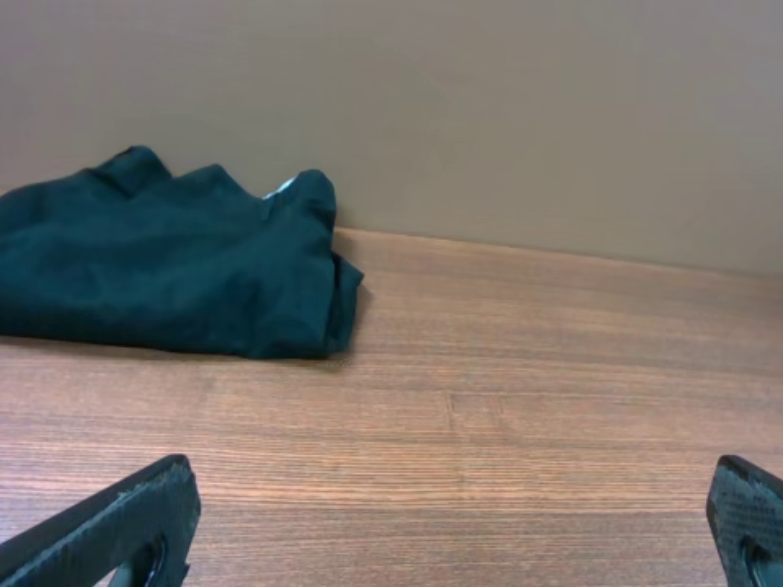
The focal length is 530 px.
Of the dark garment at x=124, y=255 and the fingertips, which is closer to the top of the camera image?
The dark garment at x=124, y=255.
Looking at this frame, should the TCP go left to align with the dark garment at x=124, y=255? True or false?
True.
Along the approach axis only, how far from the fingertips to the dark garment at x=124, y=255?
29.1 centimeters.
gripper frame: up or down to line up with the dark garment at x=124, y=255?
Down.
